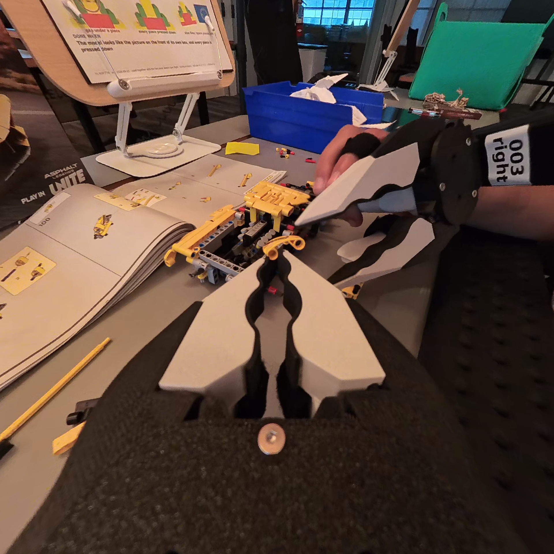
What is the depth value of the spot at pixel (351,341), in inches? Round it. approx. 3 in
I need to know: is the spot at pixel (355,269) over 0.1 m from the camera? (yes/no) yes
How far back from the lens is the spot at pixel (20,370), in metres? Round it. approx. 0.18 m
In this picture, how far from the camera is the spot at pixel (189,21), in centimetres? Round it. approx. 40 cm
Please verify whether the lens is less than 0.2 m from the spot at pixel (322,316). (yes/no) yes
